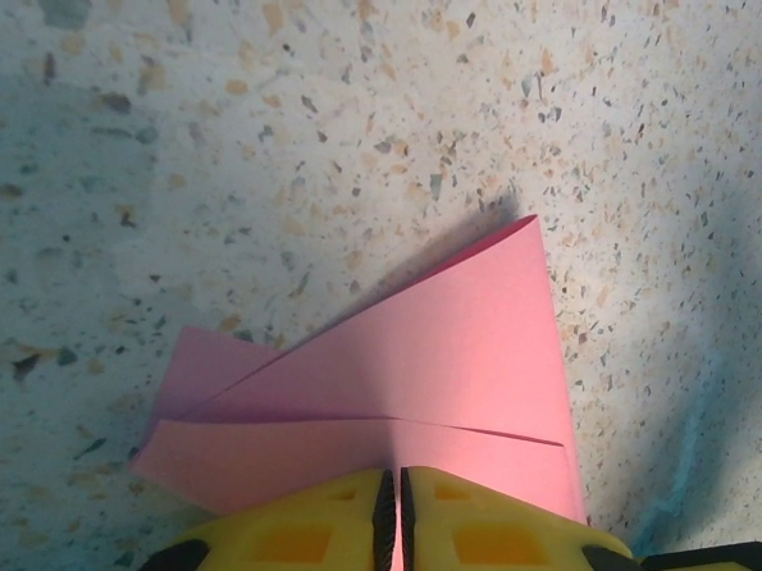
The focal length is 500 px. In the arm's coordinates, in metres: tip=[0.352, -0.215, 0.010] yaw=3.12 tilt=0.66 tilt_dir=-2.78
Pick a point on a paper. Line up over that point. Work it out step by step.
Paper: pixel (442, 378)
Spot straight below the gripper: (393, 489)
Gap right in the image ≈ 0.012 m
Gap up in the image ≈ 0.020 m
Image right, in the arm's axes = (cos(yaw), sin(yaw)) = (cos(3.12), sin(3.12)) = (-1.000, 0.022)
Image up, in the arm's axes = (-sin(yaw), cos(yaw)) = (-0.022, -1.000)
Move = gap right * image right + gap up * image up = 0.012 * (-1.000, 0.022) + 0.020 * (-0.022, -1.000) = (-0.012, -0.020) m
Goal = tip + move = (0.352, -0.215) + (-0.012, -0.020) = (0.340, -0.235) m
Length of the move = sqrt((-0.012)^2 + (-0.020)^2) = 0.023 m
Lined up before the move (within 0.02 m)? 0.023 >= 0.02, so no
